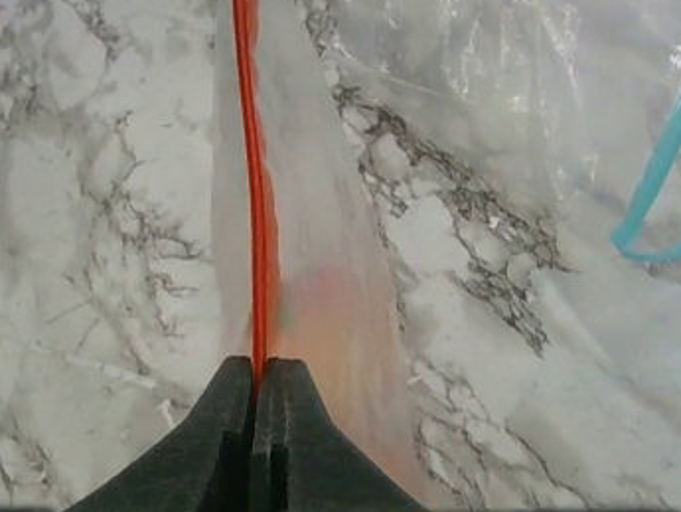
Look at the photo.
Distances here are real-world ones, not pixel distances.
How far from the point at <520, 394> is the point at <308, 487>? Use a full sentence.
distance from the point at <308, 487> to the point at <520, 394> is roughly 13.7 inches
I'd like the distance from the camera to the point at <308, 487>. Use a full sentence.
The scene depth at the point at <308, 487> is 3.3 inches.
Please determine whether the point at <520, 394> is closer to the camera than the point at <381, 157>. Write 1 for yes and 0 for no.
1
